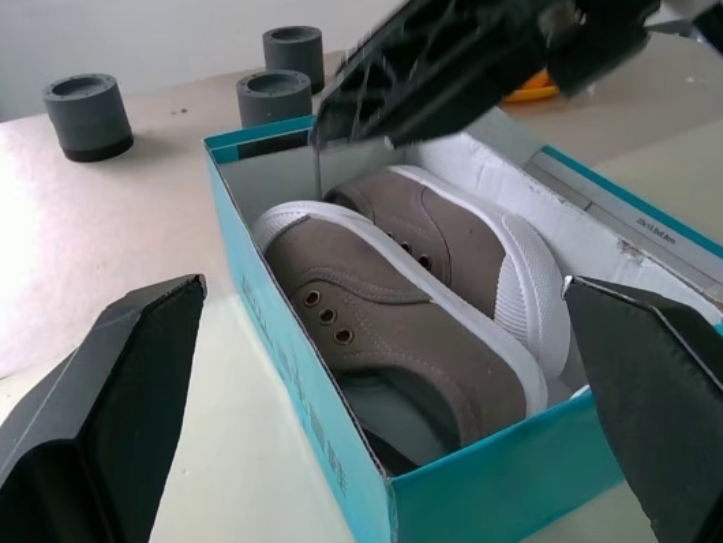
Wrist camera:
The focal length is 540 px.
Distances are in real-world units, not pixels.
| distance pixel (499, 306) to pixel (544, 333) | 0.024 m |
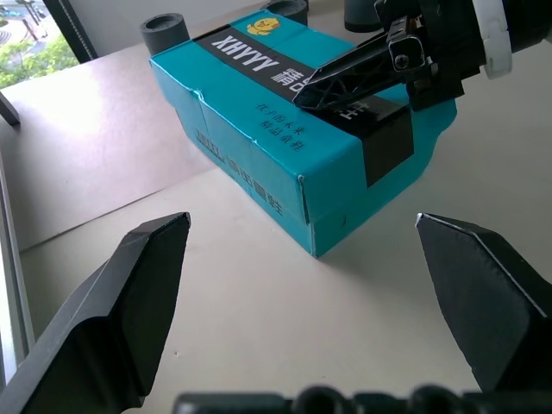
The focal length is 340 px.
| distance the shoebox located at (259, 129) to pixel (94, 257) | 0.181 m |
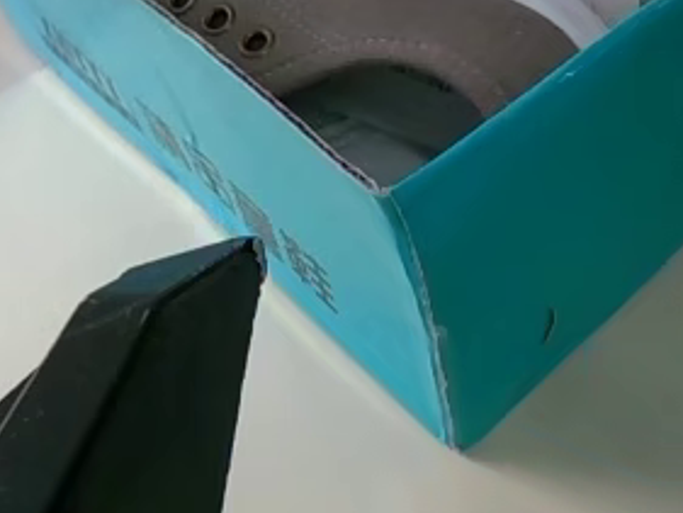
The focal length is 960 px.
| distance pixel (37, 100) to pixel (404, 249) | 0.195 m |
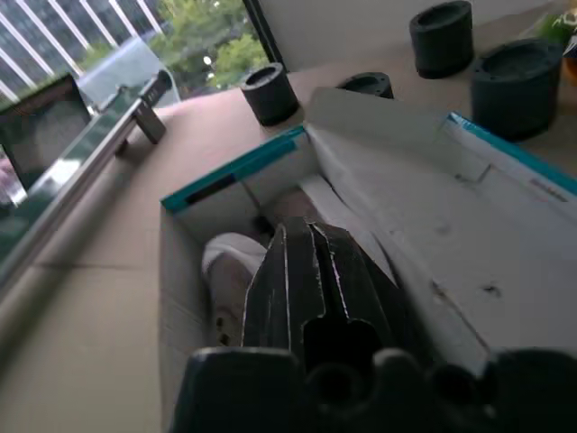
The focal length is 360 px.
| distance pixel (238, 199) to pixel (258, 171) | 0.027 m |
